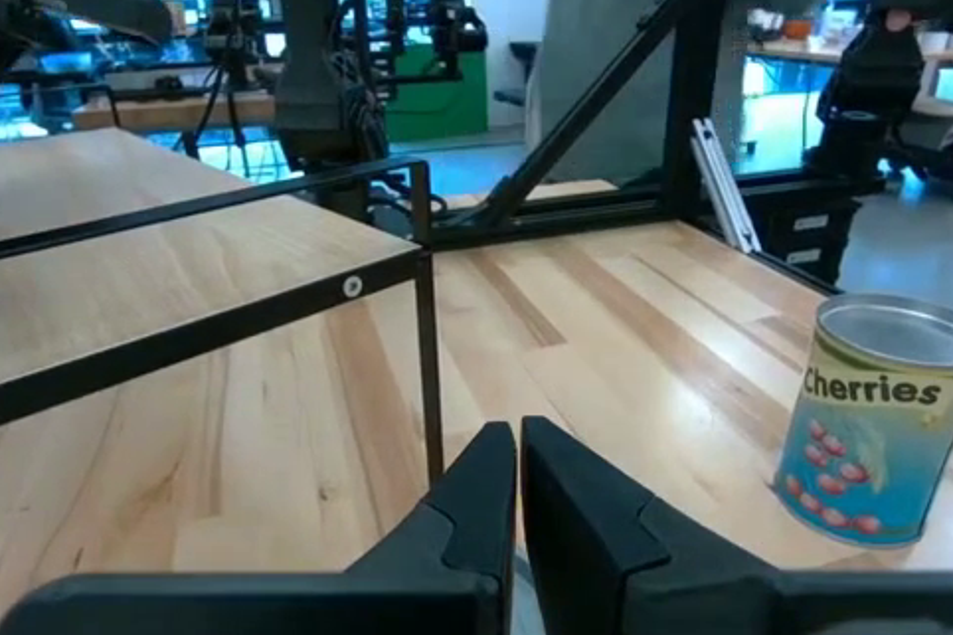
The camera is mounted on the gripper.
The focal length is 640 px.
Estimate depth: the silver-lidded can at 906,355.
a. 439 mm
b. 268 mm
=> b
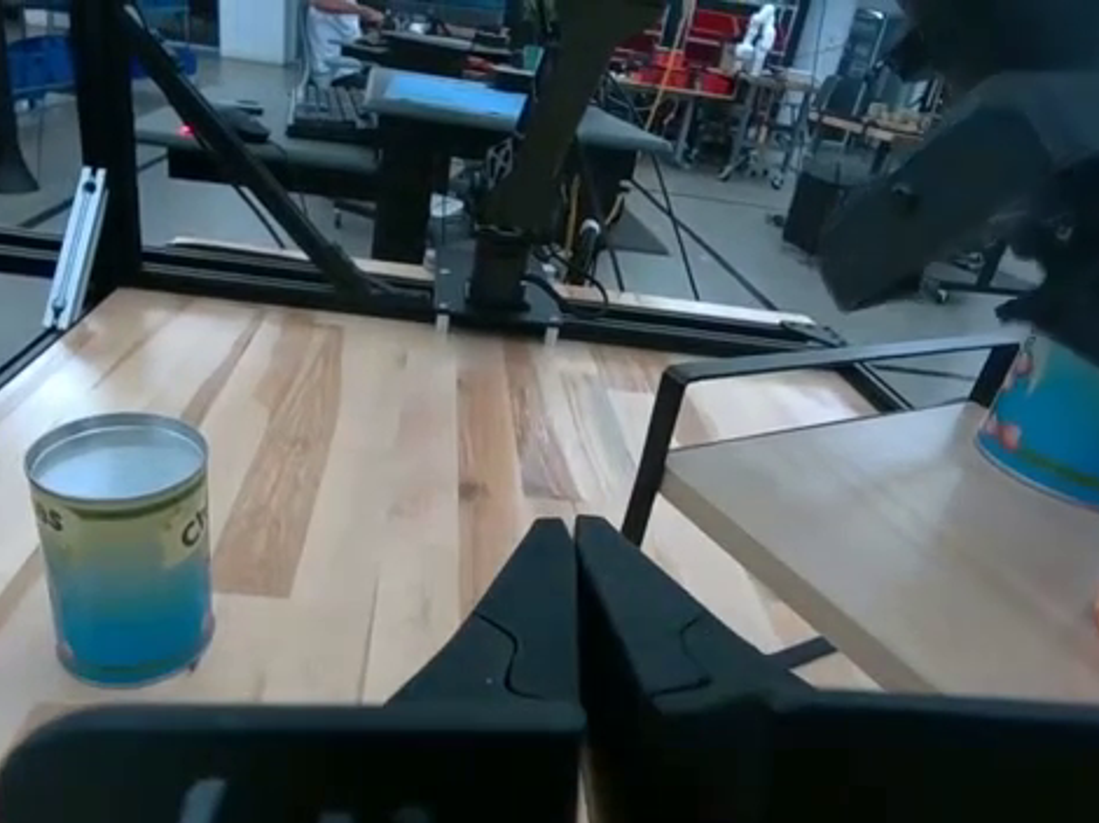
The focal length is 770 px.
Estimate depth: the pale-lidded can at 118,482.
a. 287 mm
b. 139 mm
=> a
